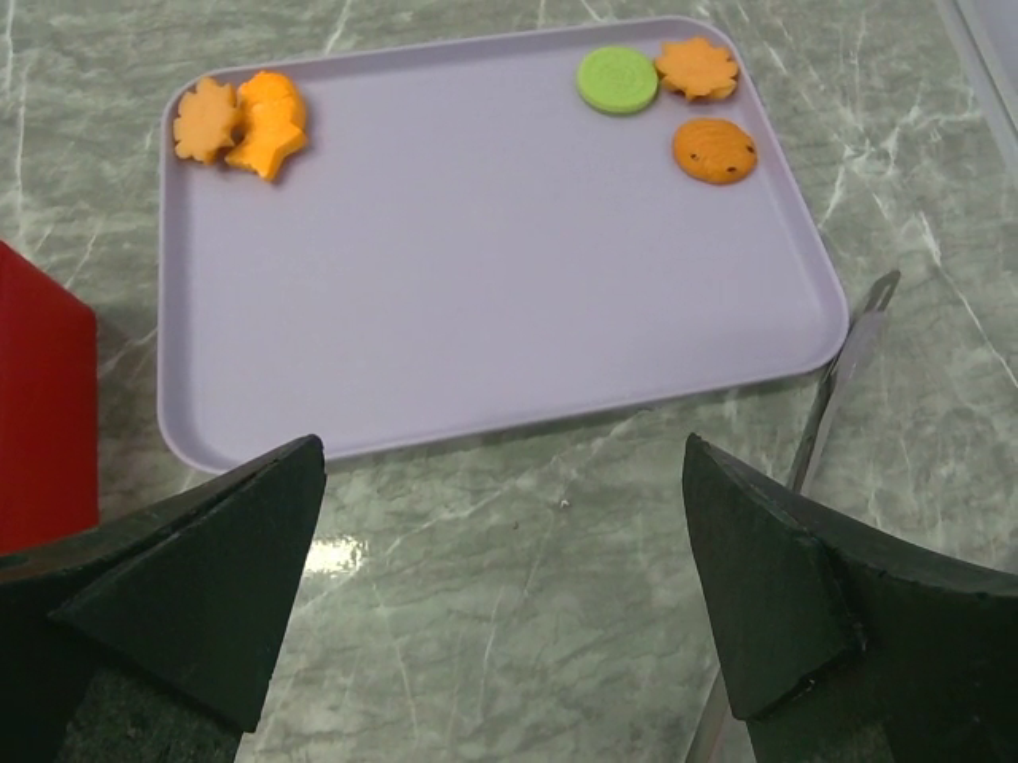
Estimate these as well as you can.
Does the width of the orange cookie located at <711, 150> exceed 97 millimetres?
=> no
Tell me how far into the scene the tray located at <485, 255> sits, measured from the camera. Reply in plain English.
=> The camera is separated from the tray located at <485, 255> by 302 millimetres.
